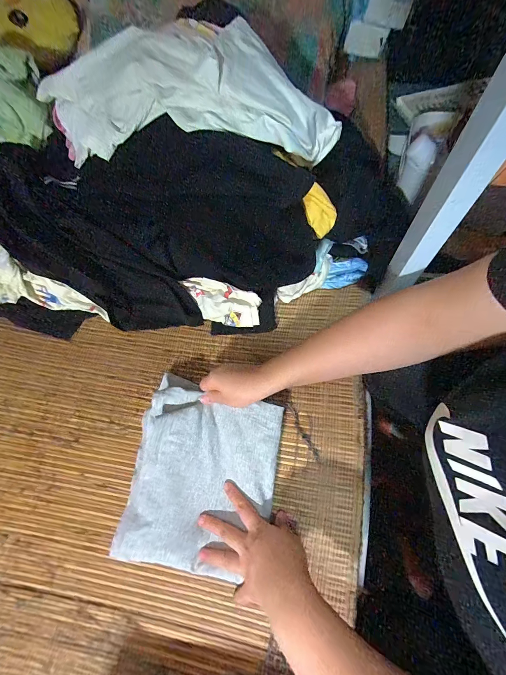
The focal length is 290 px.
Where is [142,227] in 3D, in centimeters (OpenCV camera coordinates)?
(-17.5, -17.5, 46.6)

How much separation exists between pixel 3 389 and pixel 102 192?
1.158 ft

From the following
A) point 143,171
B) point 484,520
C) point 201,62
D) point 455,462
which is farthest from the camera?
point 143,171

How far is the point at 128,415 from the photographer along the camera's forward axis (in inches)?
18.37

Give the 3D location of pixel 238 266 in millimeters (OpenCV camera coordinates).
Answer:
(-24, -117, 483)

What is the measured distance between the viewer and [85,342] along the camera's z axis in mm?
522

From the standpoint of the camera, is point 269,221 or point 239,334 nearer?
point 269,221

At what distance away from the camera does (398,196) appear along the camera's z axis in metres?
0.523

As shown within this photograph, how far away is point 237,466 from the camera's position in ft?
1.317

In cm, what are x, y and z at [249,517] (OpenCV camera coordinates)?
(-0.5, 22.2, 36.1)

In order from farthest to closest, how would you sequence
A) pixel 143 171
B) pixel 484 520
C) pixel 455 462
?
1. pixel 143 171
2. pixel 455 462
3. pixel 484 520

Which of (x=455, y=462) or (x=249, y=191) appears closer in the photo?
(x=455, y=462)

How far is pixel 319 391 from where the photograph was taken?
446 mm

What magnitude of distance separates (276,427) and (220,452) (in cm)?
8.8

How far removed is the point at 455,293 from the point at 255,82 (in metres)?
0.329

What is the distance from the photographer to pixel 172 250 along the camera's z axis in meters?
0.480

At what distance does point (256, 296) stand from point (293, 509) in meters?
0.316

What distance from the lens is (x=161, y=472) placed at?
39.4 centimetres

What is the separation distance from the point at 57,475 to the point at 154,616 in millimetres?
229

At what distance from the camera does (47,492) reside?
0.423 metres

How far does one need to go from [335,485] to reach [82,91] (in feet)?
2.178

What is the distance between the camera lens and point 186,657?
345mm

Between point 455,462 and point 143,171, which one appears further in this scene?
point 143,171
